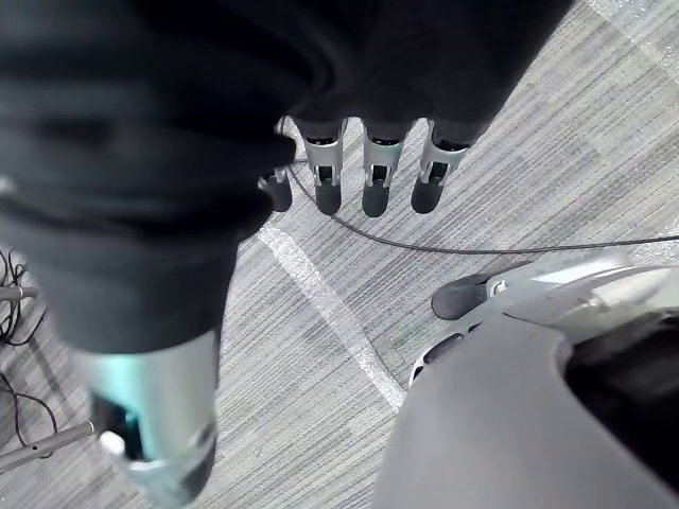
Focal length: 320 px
[INFO] the spot at pixel 81,488 depth value: 84.9 cm.
[INFO] the spot at pixel 430,94 depth: 7.9 cm.
[INFO] the spot at pixel 622,449 depth estimate: 9.1 cm.
[INFO] sensor-to-spot at pixel 370,302 distance: 62.3 cm.
[INFO] sensor-to-spot at pixel 545,416 distance: 11.1 cm.
